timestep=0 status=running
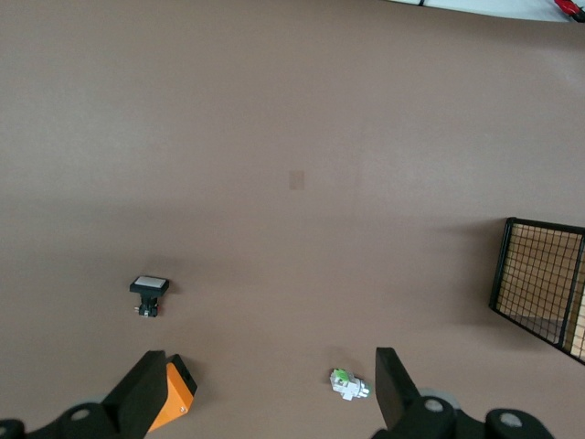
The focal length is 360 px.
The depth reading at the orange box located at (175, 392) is 521 millimeters.
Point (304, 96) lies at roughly 542 millimeters from the camera.
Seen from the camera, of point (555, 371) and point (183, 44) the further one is point (555, 371).
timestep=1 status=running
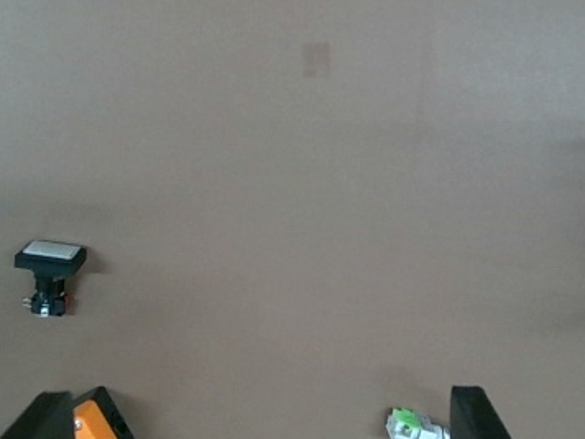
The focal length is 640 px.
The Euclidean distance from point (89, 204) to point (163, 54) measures 145 millimeters.
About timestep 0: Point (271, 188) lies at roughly 558 millimeters from the camera.
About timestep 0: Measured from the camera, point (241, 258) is 570 millimeters away.
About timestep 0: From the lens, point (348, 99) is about 545 millimeters away.
